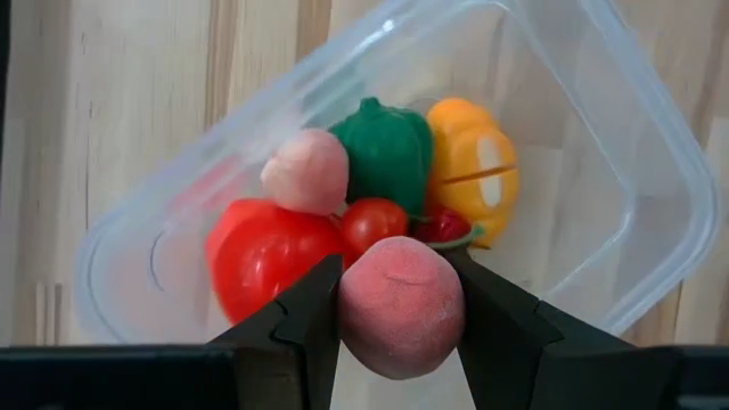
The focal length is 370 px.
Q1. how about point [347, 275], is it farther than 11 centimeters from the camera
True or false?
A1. False

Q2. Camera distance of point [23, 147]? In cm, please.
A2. 16.8 centimeters

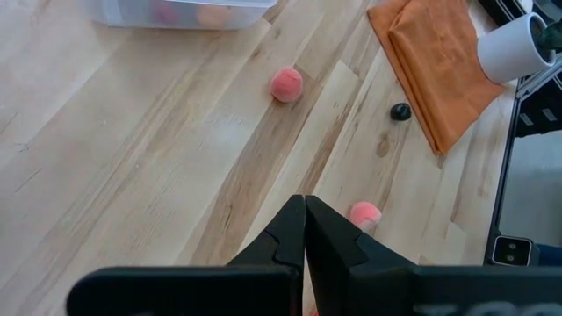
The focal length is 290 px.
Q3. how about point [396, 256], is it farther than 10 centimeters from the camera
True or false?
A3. False

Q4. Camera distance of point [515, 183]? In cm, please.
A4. 228.2 centimeters

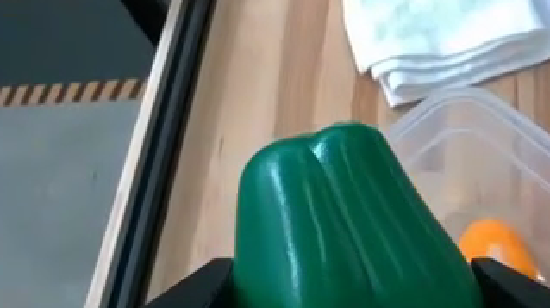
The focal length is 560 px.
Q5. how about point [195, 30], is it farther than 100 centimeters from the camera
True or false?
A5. False

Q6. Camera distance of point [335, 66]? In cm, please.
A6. 40.6 centimeters

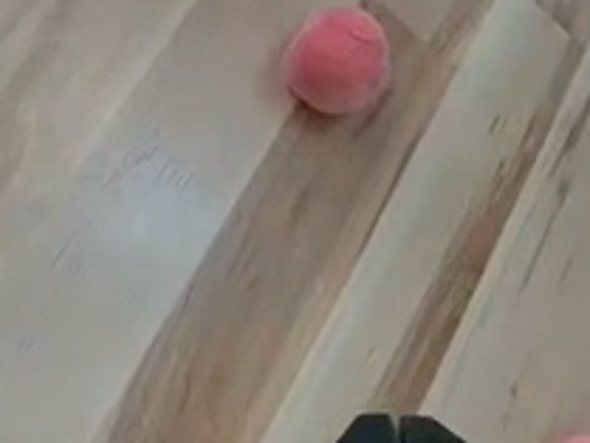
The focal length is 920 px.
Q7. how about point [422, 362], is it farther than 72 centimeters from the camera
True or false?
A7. False

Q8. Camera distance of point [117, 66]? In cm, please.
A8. 27.4 centimeters

